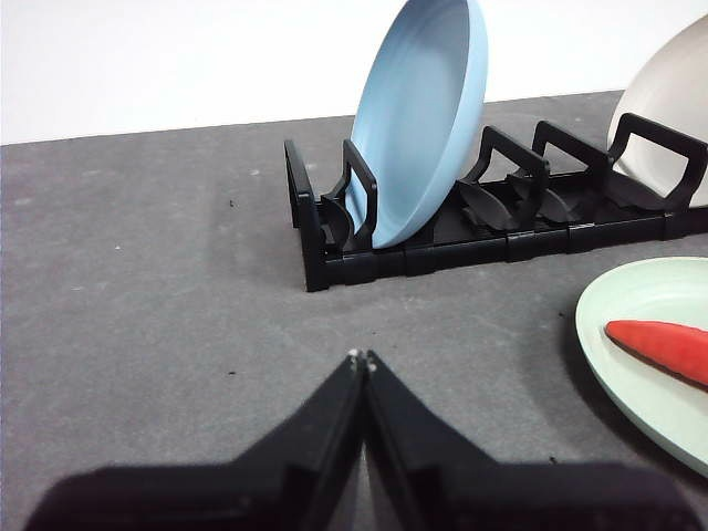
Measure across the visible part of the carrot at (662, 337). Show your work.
Real size ≈ 2.3 cm
Edge pixels: (654, 361), (668, 323)
Size in pixels = √((668 - 654)² + (361 - 323)²) = 40 px
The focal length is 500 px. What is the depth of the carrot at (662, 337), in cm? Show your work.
Distance from the camera = focal length · real size / size in pixels = 500 · 2.3 / 40 = 28.8 cm
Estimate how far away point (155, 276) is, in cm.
38.8
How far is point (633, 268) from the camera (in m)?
0.339
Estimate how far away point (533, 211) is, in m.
0.391
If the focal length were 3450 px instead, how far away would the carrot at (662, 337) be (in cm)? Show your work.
Distance from the camera = focal length · real size / size in pixels = 3450 · 2.3 / 40 = 198.4 cm
